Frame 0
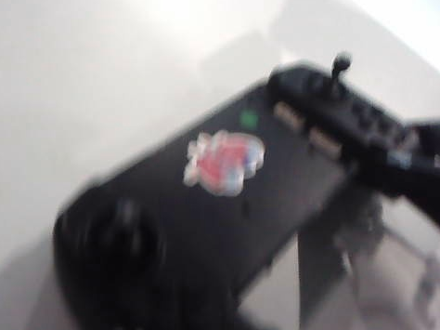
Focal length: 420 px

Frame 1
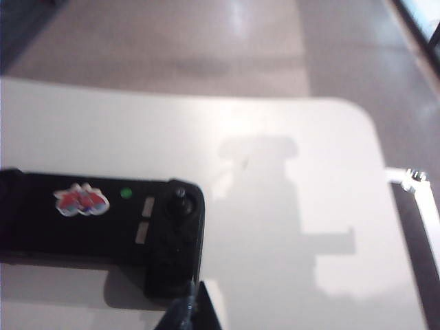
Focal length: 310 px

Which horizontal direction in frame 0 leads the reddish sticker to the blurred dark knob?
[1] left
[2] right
1
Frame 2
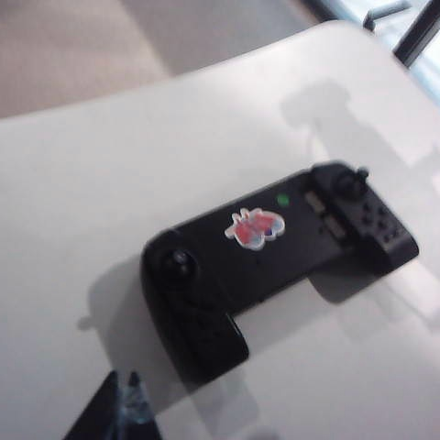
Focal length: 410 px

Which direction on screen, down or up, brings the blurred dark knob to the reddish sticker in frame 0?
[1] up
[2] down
1
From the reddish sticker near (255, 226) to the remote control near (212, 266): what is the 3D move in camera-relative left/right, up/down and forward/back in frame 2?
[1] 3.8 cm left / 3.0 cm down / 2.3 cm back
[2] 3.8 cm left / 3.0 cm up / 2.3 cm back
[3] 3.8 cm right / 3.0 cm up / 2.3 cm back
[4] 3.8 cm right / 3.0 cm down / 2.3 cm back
1
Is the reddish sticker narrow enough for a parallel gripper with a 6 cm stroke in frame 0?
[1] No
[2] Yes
2
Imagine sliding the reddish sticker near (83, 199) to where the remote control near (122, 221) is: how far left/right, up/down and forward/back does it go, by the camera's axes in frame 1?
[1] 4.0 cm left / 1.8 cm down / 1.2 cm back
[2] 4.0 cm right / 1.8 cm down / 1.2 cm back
2
